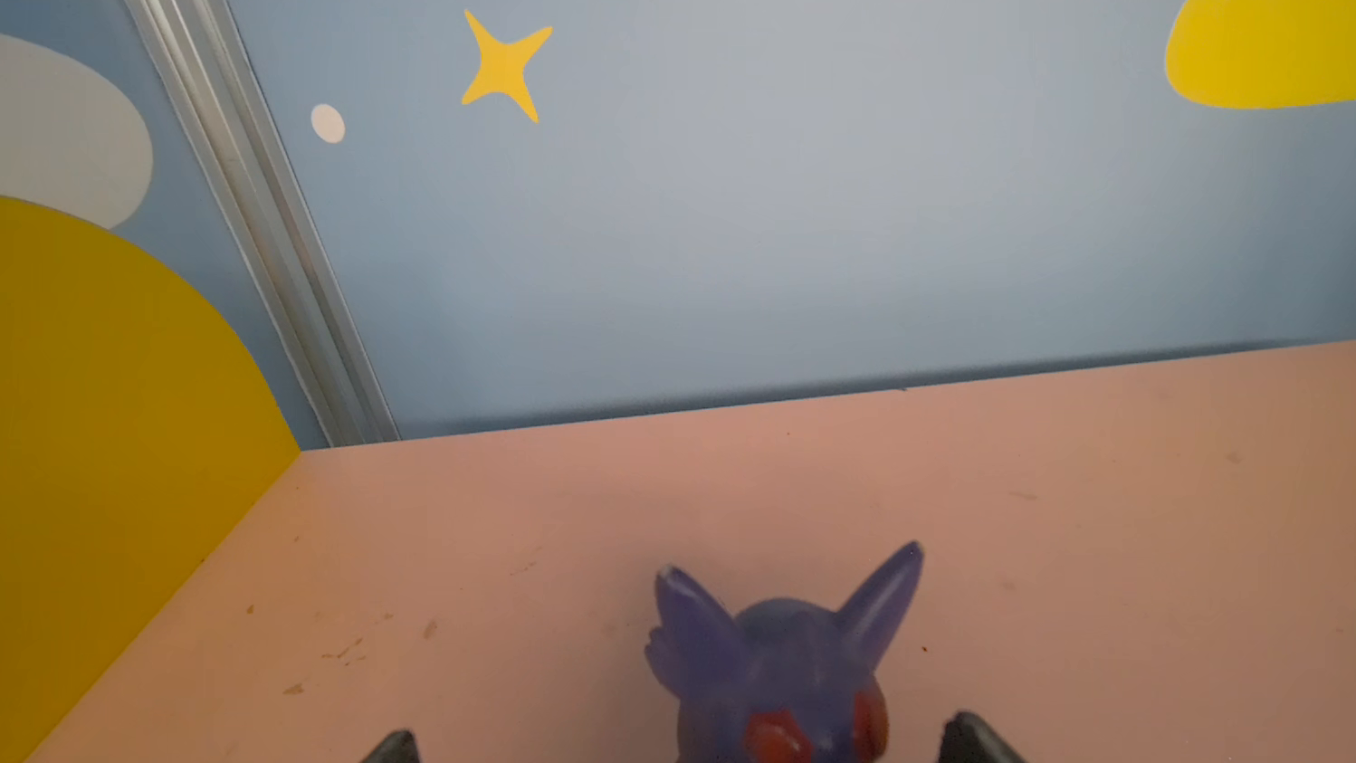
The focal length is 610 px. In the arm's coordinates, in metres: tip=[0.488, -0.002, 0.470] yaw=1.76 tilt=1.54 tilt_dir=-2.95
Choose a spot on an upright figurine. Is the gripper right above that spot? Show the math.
Upright figurine: at (780, 702)
Going straight down, the gripper lands: below the picture
Offset right in the picture ≈ 0.018 m
Offset up in the picture ≈ 0.005 m
Picture right, in the arm's axes = (cos(yaw), sin(yaw)) = (cos(1.76), sin(1.76)) = (-0.188, 0.982)
Picture up, in the arm's axes = (-sin(yaw), cos(yaw)) = (-0.982, -0.188)
Move = offset right × picture right + offset up × picture up = 0.018 × (-0.188, 0.982) + 0.005 × (-0.982, -0.188) = (-0.008, 0.017) m
New position = tip + move = (0.488, -0.002) + (-0.008, 0.017) = (0.480, 0.015) m
Length of the move = √((-0.008)² + 0.017²) = 0.019 m
Lined up (within 0.02 m)? 0.019 < 0.02, so yes
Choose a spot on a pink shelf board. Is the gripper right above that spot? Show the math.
Pink shelf board: at (1134, 514)
Going straight down, the gripper lands: below the picture
Offset right in the picture ≈ 0.145 m
Offset up in the picture ≈ 0.094 m
Picture right, in the arm's axes = (cos(yaw), sin(yaw)) = (cos(1.76), sin(1.76)) = (-0.188, 0.982)
Picture up, in the arm's axes = (-sin(yaw), cos(yaw)) = (-0.982, -0.188)
Move = offset right × picture right + offset up × picture up = 0.145 × (-0.188, 0.982) + 0.094 × (-0.982, -0.188) = (-0.120, 0.125) m
New position = tip + move = (0.488, -0.002) + (-0.120, 0.125) = (0.368, 0.123) m
Length of the move = √((-0.120)² + 0.125²) = 0.173 m
Lined up (within 0.02 m)? 0.173 ≥ 0.02, so no
